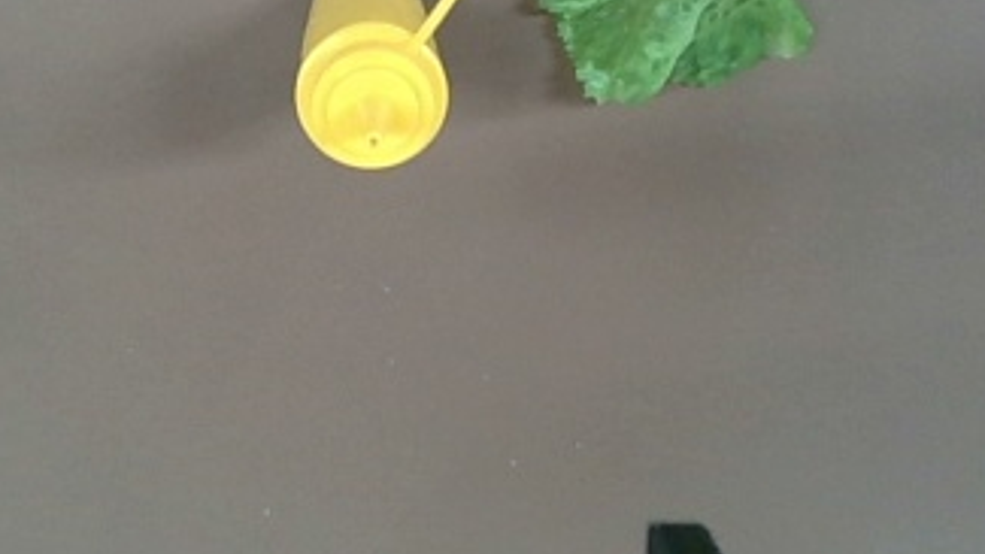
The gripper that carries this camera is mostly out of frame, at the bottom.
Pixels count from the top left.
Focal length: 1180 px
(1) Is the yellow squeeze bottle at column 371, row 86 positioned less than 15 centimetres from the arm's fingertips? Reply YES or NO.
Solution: NO
